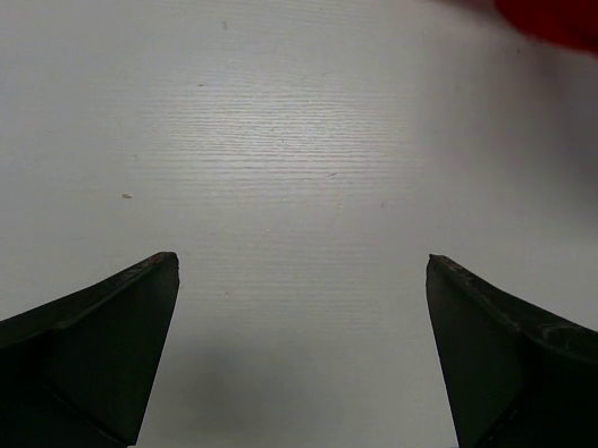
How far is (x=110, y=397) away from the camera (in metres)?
0.106

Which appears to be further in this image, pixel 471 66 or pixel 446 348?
pixel 471 66

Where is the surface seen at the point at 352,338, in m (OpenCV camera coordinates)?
(0.043, 0.092, 0.358)

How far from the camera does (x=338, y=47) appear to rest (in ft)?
1.180

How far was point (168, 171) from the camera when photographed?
1.117 feet

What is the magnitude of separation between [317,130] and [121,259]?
178 millimetres

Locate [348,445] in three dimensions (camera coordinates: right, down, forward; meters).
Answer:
(0.040, 0.177, 0.356)

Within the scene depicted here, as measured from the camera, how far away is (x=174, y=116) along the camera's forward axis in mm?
342

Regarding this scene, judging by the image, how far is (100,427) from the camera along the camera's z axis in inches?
4.01

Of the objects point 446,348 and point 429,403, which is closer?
point 446,348

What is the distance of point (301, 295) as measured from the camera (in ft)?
1.159

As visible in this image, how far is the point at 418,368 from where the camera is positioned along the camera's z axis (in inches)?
14.38

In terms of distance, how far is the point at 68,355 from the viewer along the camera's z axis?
8.9cm

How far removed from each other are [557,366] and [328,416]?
317mm

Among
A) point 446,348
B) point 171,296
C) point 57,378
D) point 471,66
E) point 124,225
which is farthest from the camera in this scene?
point 471,66

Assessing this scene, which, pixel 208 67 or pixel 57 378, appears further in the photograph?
pixel 208 67

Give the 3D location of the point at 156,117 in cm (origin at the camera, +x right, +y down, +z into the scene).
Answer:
(-10.8, -8.1, 34.0)

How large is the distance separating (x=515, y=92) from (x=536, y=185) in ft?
0.276

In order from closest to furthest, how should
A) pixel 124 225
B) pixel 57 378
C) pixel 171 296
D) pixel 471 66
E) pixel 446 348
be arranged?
pixel 57 378 < pixel 446 348 < pixel 171 296 < pixel 124 225 < pixel 471 66

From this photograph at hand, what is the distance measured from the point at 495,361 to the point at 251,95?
300 mm

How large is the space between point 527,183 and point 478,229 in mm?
63

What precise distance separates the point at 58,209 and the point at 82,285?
0.191 ft

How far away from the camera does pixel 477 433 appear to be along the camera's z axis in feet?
0.334
